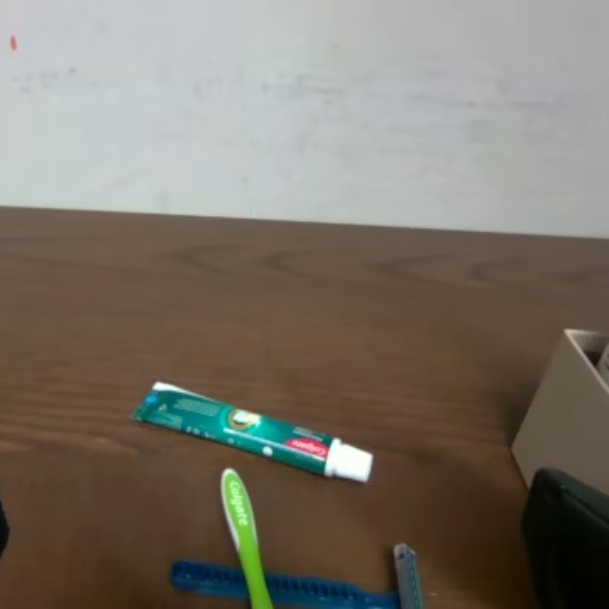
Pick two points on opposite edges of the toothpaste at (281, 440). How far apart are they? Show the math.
True span ≈ 14.0 cm
Opposite edges: (146, 399), (369, 467)
Apparent span = sqrt((369 - 146)^2 + (467 - 399)^2) = 233 px
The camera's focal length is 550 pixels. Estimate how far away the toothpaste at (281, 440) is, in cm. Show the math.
Distance = focal length * true span / apparent span = 550 * 14.0 / 233 = 33.0 cm
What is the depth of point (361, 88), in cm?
54.6
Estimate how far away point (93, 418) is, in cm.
33.9
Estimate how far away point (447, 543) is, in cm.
28.2
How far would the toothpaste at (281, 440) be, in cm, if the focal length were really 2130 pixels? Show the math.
Distance = focal length * true span / apparent span = 2130 * 14.0 / 233 = 128.0 cm
